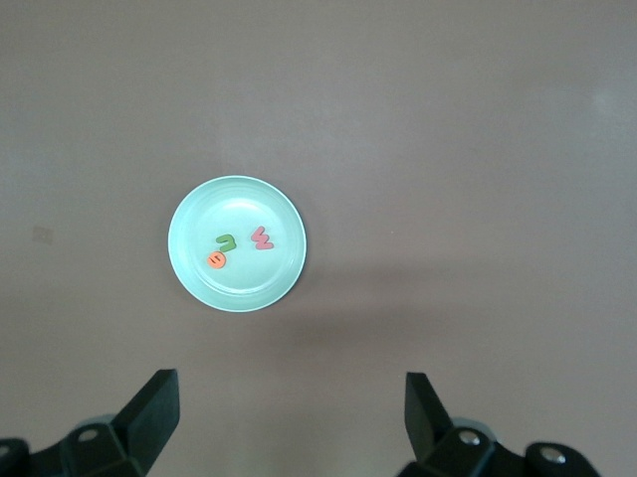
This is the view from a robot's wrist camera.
distance camera to point (22, 362):
0.602 meters
point (22, 362) distance from the green plate at (200, 213):
0.377 meters
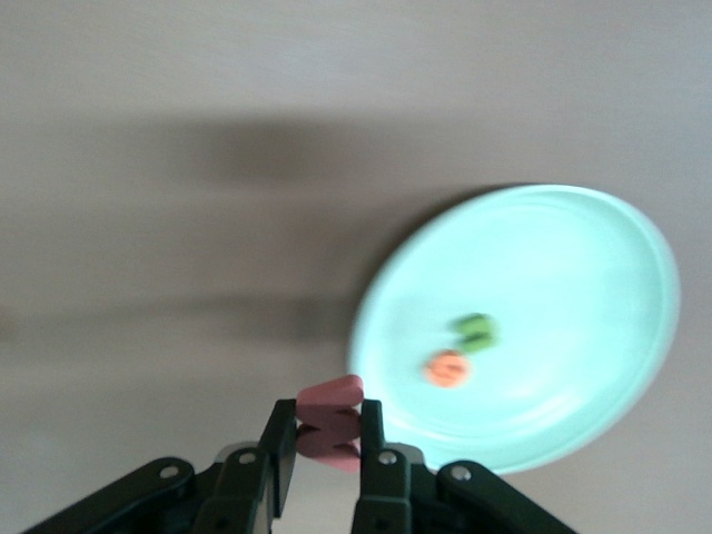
distance camera to the green plate at (579, 267):
0.267 meters
the green plate at (579, 267) distance from point (238, 378):
0.224 meters
